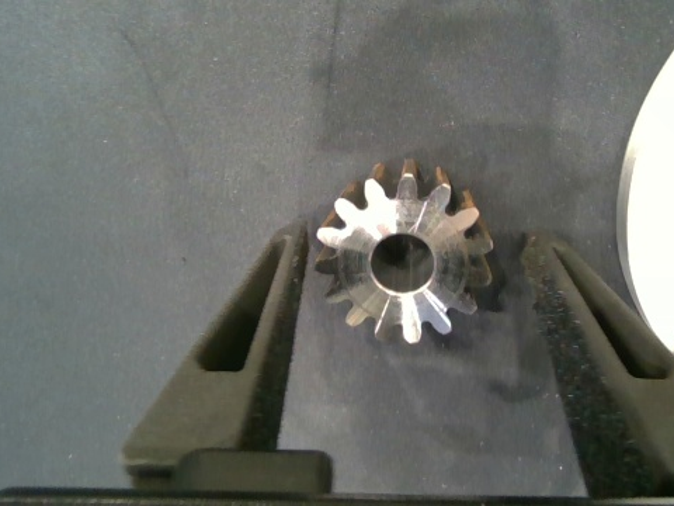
For this photo, is the point at (68, 59) or the point at (80, 279) closer to the camera?
the point at (68, 59)
Report the depth value at the small silvery toothed gear @ (406, 264). No need to be exact.
122 millimetres
How far is the point at (115, 293) to the small silvery toothed gear @ (406, 264)? No need to be exact.
94 millimetres
Straight-line distance, the point at (521, 481) to the point at (80, 279)? No need to be exact.
161 millimetres
Estimate the distance from the camera to the point at (100, 162). No need to be exact.
137 millimetres
